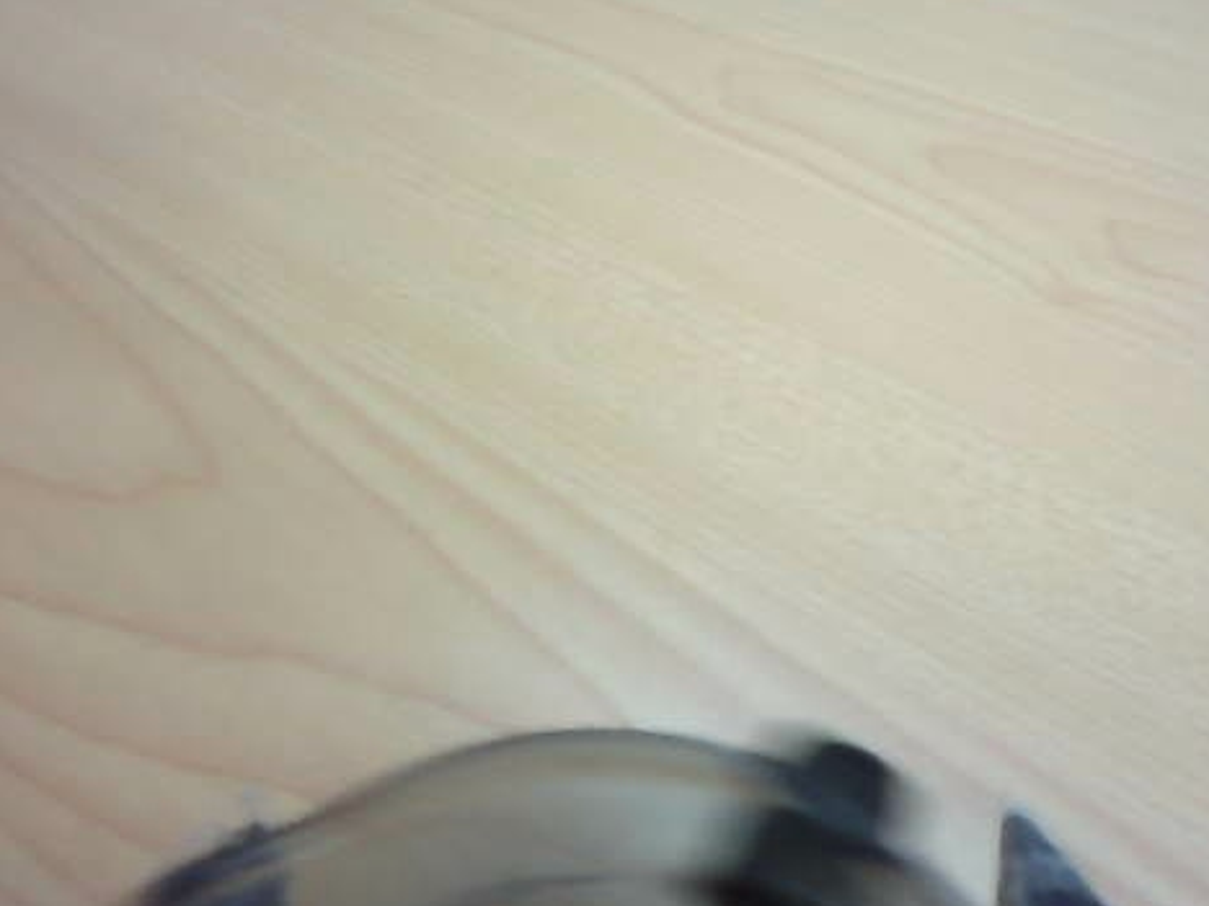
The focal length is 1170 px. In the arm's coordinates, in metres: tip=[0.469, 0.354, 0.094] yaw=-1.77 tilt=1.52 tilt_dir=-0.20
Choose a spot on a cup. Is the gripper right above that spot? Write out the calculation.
Cup: pixel (559, 876)
Going straight down, the gripper lands: below the picture
Offset right in the picture ≈ -0.012 m
Offset up in the picture ≈ 0.024 m
Picture right, in the arm's axes = (cos(yaw), sin(yaw)) = (cos(-1.77), sin(-1.77)) = (-0.198, -0.980)
Picture up, in the arm's axes = (-sin(yaw), cos(yaw)) = (0.980, -0.198)
Move = offset right · picture right + offset up · picture up = -0.012 · (-0.198, -0.980) + 0.024 · (0.980, -0.198) = (0.026, 0.007) m
Target = tip + move = (0.469, 0.354) + (0.026, 0.007) = (0.495, 0.361) m
Length of the move = √(0.026² + 0.007²) = 0.027 m
Lined up (within 0.02 m)? 0.027 ≥ 0.02, so no
